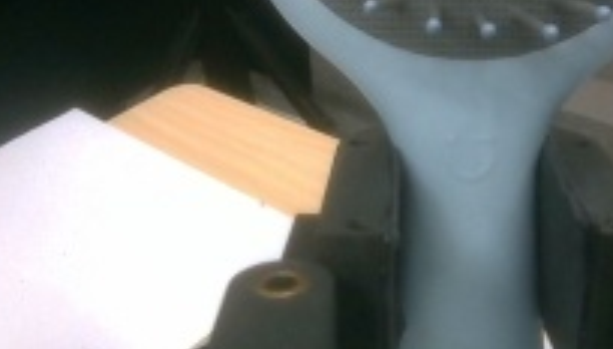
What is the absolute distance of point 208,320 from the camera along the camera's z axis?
13.61 inches

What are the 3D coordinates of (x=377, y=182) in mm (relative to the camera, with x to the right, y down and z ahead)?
(10, 1, 87)

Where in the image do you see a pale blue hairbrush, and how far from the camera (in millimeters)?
(467, 166), 89 millimeters

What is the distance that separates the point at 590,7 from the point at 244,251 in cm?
31.5

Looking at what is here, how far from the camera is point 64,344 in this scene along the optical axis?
1.137 ft

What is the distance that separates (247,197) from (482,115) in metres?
0.336

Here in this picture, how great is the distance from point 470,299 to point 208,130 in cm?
43.1

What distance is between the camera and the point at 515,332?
8.9cm

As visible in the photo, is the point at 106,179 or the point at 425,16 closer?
the point at 425,16

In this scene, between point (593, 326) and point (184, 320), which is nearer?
point (593, 326)

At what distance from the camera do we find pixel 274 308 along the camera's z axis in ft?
0.227

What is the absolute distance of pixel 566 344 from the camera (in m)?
0.080

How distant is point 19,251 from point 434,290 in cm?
36.2

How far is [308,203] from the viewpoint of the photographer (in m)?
0.416

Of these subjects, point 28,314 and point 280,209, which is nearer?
point 28,314

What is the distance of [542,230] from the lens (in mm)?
88

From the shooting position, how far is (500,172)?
89 millimetres

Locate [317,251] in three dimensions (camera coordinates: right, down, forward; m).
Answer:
(0.002, 0.009, 0.078)
